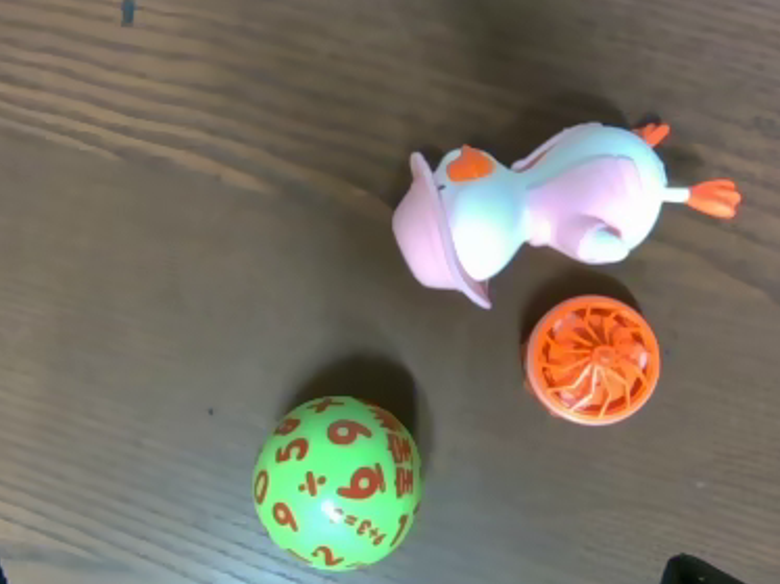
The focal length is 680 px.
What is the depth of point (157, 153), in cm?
31.9
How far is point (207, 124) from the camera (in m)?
0.318
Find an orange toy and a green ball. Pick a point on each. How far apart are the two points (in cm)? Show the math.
Orange toy: at (593, 349), depth ≈ 26.9 cm
Green ball: at (338, 480), depth ≈ 23.5 cm
Difference in the image plane ≈ 11.2 cm
Depth difference = 26.9 − 23.5 = 3.4 cm
Total distance = √(difference in the image plane² + depth difference²) = √(11.2² + 3.4²) = 11.7 cm
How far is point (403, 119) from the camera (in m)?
0.310
